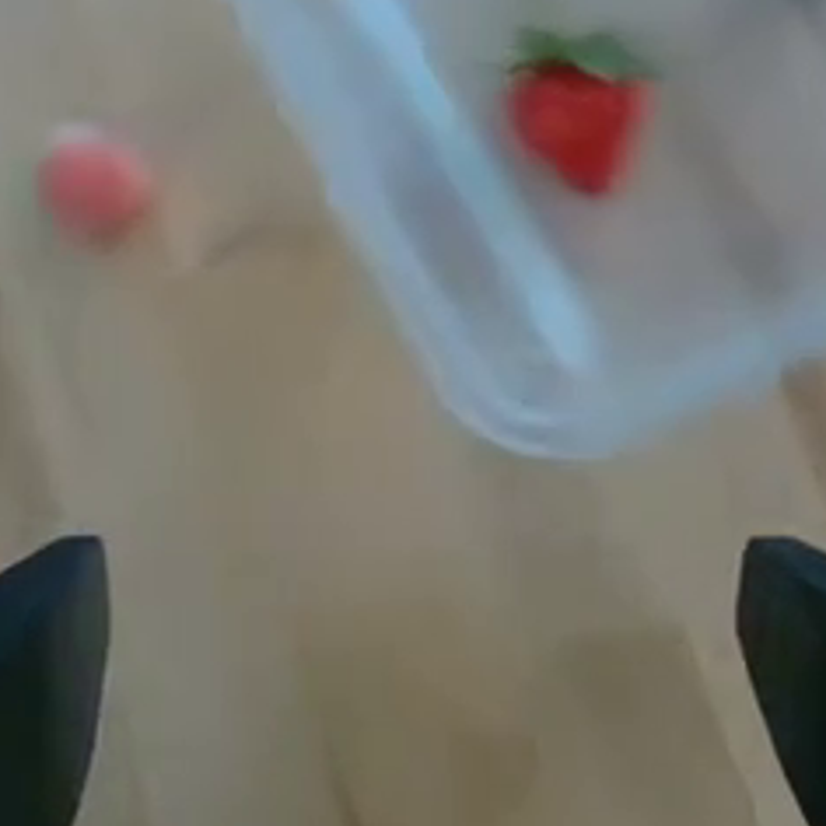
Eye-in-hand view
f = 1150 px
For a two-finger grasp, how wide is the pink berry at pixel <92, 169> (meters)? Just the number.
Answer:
0.027
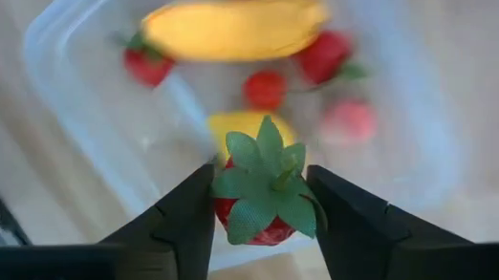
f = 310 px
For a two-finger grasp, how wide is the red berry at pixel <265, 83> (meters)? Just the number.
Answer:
0.025
